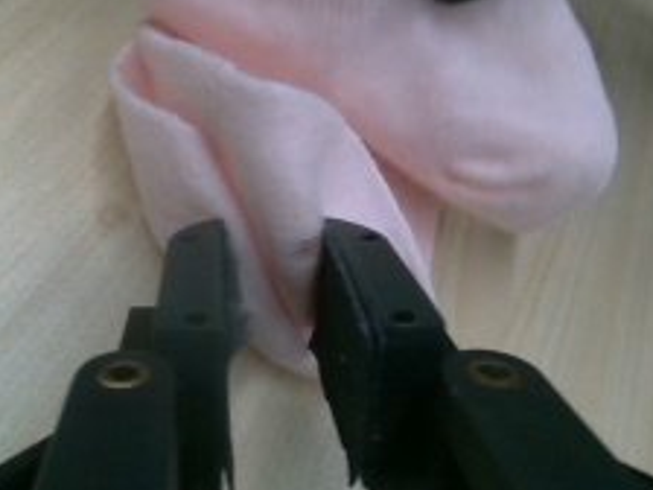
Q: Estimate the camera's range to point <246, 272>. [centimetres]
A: I'd estimate 9.6 centimetres.
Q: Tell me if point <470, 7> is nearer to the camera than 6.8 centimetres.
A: nope
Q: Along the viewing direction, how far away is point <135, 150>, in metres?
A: The camera is 0.098 metres from point <135, 150>.
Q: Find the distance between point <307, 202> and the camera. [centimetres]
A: 9.2 centimetres or so.
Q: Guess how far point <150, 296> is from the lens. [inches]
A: Estimated at 4.5 inches.
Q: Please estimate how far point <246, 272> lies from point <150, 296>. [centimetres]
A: It comes to 2.8 centimetres.
